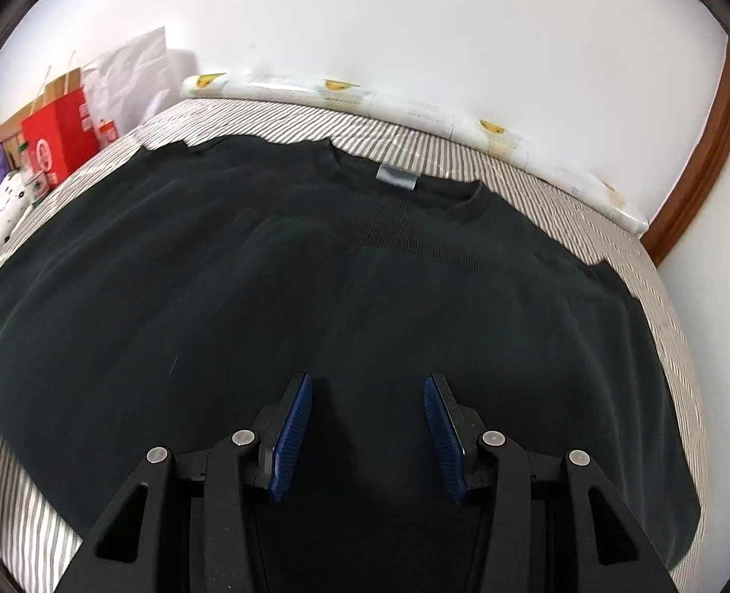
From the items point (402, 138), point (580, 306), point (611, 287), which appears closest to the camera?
point (580, 306)

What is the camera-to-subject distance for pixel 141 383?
0.336ft

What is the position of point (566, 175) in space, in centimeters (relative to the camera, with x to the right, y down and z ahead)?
(31.8, -19.5, 37.2)

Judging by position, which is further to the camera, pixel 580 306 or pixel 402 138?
pixel 402 138

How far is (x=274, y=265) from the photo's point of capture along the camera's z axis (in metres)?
0.150

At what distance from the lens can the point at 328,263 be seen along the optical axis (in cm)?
16.2

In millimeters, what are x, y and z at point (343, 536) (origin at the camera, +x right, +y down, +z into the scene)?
(-8, 85, 82)

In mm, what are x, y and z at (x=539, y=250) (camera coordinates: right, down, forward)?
(143, -39, 217)

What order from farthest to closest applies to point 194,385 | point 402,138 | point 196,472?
point 402,138, point 194,385, point 196,472

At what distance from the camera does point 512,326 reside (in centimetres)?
15.4

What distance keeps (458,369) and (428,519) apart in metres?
0.070

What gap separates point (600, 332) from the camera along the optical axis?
16.7 centimetres

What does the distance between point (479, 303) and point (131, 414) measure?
185 millimetres

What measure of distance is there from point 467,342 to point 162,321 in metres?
0.152

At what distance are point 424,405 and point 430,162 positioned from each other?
0.287 metres

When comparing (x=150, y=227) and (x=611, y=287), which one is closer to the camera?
(x=150, y=227)

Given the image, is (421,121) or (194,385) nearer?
(194,385)

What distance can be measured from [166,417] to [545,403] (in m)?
0.176

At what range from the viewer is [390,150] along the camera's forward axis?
1.042ft

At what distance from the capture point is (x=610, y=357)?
155 mm

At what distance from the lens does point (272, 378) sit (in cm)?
11.8

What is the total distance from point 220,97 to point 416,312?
0.504 metres

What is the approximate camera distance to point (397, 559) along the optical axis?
7.8cm
